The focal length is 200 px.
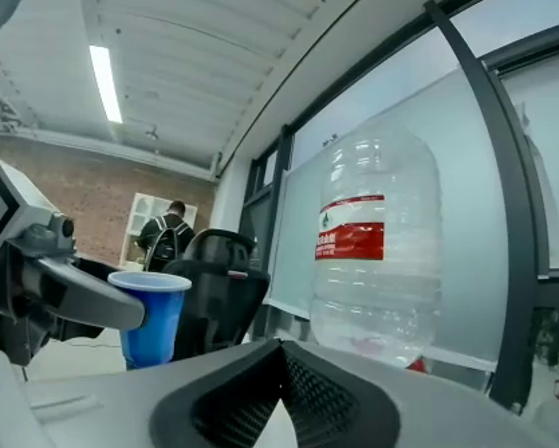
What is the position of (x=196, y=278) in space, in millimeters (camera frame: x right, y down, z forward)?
(-288, 184, 653)

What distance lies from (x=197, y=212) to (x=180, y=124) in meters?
1.349

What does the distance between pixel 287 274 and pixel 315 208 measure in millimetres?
538

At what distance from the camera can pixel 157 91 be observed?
1.937 m

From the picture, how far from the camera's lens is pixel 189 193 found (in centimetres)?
313.4

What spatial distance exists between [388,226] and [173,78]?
2.504 meters

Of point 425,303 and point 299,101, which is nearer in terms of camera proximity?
point 425,303

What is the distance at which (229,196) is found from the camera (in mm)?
2544

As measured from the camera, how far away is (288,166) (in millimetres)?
1930

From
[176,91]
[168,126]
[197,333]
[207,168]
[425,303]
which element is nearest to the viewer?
[425,303]

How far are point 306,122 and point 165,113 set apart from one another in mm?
1809

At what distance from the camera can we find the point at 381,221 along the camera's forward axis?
270 millimetres

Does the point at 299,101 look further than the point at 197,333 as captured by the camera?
Yes

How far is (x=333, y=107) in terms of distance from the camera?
1.500 meters

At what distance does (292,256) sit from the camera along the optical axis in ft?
4.894

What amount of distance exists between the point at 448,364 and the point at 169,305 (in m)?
0.847

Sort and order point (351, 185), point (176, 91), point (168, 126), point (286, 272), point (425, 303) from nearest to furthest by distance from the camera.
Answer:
point (425, 303)
point (351, 185)
point (286, 272)
point (176, 91)
point (168, 126)

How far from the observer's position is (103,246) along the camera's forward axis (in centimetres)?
238.9

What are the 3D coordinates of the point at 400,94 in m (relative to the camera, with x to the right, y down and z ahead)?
(0.645, -0.716, 0.921)

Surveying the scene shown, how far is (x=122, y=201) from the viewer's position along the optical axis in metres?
2.608

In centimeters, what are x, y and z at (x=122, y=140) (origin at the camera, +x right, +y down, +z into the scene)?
(-238.8, -133.4, 258.6)

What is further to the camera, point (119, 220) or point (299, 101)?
point (119, 220)

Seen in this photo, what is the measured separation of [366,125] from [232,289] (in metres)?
1.159
